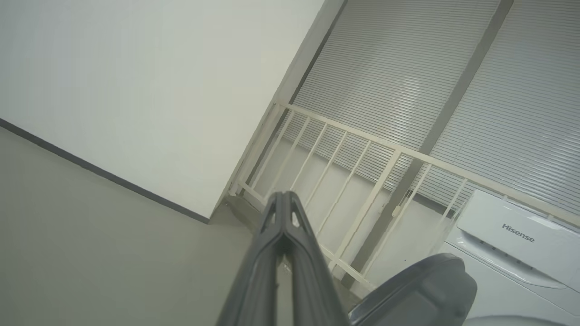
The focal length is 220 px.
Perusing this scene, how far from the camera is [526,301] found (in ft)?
1.169

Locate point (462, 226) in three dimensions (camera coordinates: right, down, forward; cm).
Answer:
(35.0, 13.5, 43.7)

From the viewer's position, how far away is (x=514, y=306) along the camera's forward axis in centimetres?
36.1

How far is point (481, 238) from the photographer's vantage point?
419mm

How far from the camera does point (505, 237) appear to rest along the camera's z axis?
0.401 meters

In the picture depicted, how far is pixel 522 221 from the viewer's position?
0.396 meters

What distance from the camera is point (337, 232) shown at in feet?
4.062

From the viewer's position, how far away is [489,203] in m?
0.429

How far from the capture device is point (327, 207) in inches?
51.41

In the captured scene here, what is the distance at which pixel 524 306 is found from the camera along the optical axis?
13.98 inches
